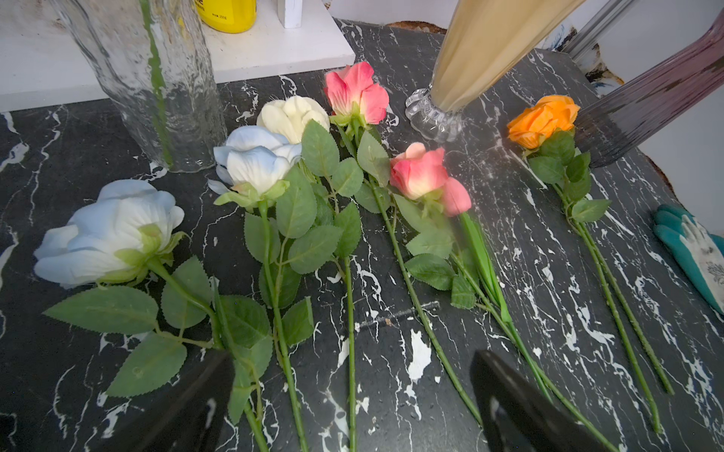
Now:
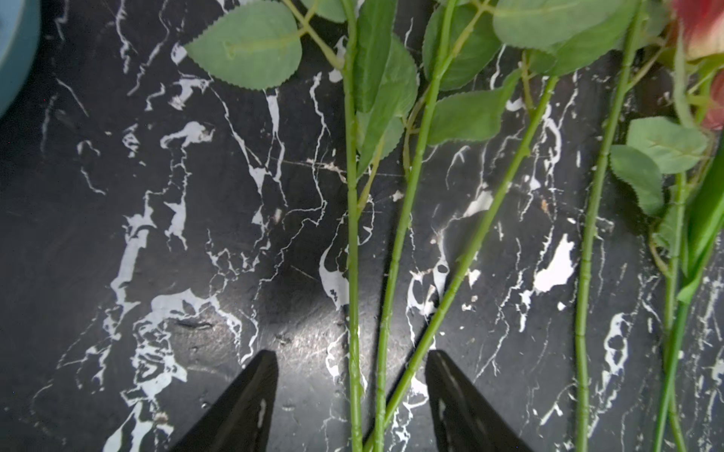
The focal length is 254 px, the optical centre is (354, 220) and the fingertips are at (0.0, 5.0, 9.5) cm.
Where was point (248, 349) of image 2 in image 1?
out of view
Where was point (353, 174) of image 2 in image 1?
[246, 400]
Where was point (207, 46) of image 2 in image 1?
[121, 380]
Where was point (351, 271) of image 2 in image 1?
out of view
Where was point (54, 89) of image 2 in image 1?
out of view
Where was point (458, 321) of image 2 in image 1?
[371, 446]
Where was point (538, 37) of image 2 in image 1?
[315, 264]
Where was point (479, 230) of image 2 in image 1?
[351, 371]
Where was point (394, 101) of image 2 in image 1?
[257, 333]
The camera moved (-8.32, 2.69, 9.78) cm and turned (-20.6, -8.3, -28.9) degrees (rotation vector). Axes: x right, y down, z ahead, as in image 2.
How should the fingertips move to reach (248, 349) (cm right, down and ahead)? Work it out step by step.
Same point in image 1: out of view, so can't triangulate
Depth by eye: about 12.8 cm
Right of the camera: about -5.3 cm
Down from the camera: about 6.1 cm
Offset = (right, down, depth) - fingertips = (-5.3, 6.1, 12.8) - (0.0, 5.0, 9.5) = (-5.3, 1.1, 3.3) cm
If I closed now, would that point be between the fingertips? no
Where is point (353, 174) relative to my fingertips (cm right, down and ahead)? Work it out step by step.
Same point in image 1: (246, 400)
Lens distortion: small
With the camera's turn undone = (246, 400) rotated by (20.6, 8.3, 28.9) degrees = (257, 234)
Disparity in x = 257 - 353 = -96 px
Pixels from centre = 257 - 354 = -97 px
Depth = (focal length * move right - pixels from centre * move ahead) / disparity = (254 * (-8.32) - (-97) * 9.78) / (-96) = (-2113.28 - (-948.66)) / (-96) = -1164.62 / (-96) = 12.1 cm
Right of the camera = (x - centre x) * depth / focal length = (353 - 354) * 12.1 / 254 = 0.0 cm
Down from the camera = (y - centre y) * depth / focal length = (174 - 220) * 12.1 / 254 = -2.2 cm
Offset = (right, down, depth) - fingertips = (0.0, -2.2, 12.1) - (0.0, 5.0, 9.5) = (0.0, -7.2, 2.6) cm
If I closed now, would that point be between the fingertips? no
